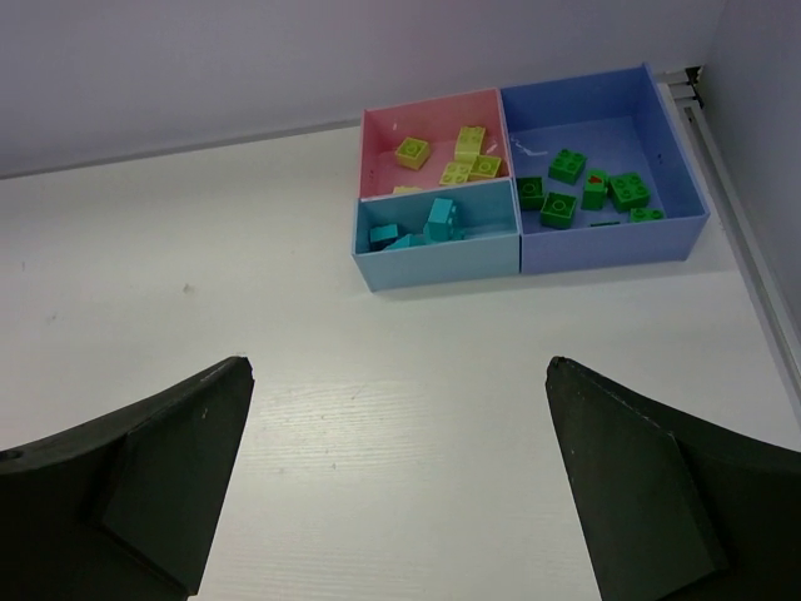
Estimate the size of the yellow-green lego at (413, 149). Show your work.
Physical size ≈ 4.2 cm
Endpoints: (405, 167), (419, 139)
Size in pixels = √((419 - 405)² + (167 - 139)²) = 31 px
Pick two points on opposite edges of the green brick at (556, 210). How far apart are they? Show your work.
Physical size ≈ 3.3 cm
Endpoints: (543, 207), (573, 214)
Size in pixels = √((573 - 543)² + (214 - 207)²) = 31 px
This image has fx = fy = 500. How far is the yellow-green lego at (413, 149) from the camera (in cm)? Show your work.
Distance from the camera = focal length · physical size / size in pixels = 500 · 4.2 / 31 = 67.7 cm
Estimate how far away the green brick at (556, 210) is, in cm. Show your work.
Distance from the camera = focal length · physical size / size in pixels = 500 · 3.3 / 31 = 53.2 cm
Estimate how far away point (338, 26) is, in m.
0.613
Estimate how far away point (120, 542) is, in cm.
8.2
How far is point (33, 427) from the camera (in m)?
0.557
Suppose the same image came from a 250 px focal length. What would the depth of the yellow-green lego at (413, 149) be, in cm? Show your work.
Distance from the camera = focal length · physical size / size in pixels = 250 · 4.2 / 31 = 33.9 cm
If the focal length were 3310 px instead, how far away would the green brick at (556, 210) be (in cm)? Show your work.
Distance from the camera = focal length · physical size / size in pixels = 3310 · 3.3 / 31 = 352.4 cm
